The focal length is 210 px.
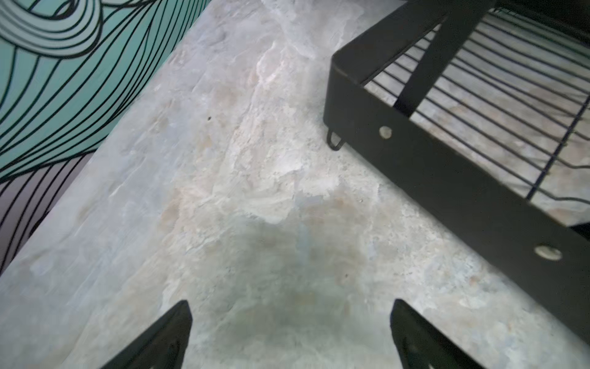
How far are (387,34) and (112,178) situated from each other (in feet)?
0.87

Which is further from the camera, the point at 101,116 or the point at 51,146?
the point at 101,116

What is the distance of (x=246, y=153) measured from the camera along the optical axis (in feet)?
0.62

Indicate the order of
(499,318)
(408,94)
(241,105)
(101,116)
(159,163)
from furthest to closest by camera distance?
1. (101,116)
2. (241,105)
3. (159,163)
4. (499,318)
5. (408,94)

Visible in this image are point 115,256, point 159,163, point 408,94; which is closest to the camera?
point 408,94

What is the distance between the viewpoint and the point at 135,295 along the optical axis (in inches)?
5.87

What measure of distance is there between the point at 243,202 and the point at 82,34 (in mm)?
244

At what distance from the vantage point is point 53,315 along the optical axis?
0.478 ft

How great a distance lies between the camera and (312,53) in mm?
251

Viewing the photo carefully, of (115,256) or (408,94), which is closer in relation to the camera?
(408,94)

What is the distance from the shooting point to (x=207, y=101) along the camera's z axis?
22.2 centimetres

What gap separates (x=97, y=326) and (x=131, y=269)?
3.7cm

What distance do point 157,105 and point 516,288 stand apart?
0.34m

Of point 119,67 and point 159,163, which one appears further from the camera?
point 119,67

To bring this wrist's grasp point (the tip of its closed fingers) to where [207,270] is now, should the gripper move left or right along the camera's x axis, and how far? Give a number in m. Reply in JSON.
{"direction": "left", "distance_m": 0.061}

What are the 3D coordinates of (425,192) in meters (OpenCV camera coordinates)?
(0.087, 0.002, 0.134)

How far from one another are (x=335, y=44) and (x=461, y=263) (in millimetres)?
254

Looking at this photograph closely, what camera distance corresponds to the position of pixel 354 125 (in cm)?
14.9

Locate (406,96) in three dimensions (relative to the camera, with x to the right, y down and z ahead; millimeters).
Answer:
(63, -47, 112)

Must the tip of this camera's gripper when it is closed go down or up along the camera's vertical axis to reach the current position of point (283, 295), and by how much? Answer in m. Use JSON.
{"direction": "down", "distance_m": 0.019}

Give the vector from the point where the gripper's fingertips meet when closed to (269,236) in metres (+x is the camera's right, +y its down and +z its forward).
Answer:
(-0.016, -0.016, 0.067)

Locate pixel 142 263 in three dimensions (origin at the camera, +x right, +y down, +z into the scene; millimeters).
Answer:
(-113, 53, 158)

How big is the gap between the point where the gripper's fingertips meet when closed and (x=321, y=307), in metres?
0.06

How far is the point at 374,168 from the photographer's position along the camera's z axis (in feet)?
0.60

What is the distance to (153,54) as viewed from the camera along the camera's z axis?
292mm

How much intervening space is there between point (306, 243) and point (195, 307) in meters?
0.09

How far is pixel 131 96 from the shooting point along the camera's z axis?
0.28 metres
